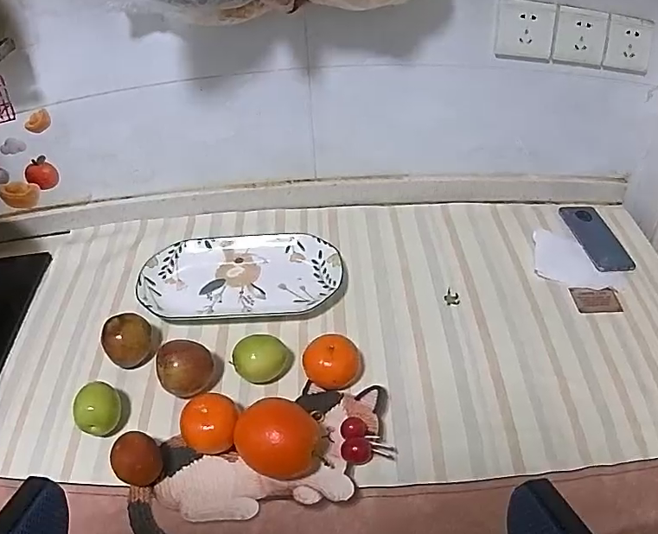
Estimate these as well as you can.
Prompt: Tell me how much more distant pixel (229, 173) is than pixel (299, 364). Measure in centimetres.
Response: 20.5 centimetres

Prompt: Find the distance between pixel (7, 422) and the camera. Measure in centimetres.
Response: 55.0 centimetres

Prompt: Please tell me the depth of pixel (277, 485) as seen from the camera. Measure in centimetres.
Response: 49.7 centimetres

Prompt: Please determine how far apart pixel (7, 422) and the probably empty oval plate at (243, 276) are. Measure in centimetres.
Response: 37.1 centimetres

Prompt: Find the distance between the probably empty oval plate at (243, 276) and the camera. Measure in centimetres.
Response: 72.5 centimetres

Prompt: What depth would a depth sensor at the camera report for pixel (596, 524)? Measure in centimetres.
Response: 44.6 centimetres

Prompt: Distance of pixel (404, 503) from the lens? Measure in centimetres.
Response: 48.0 centimetres

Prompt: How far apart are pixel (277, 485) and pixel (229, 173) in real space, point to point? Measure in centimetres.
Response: 50.0 centimetres

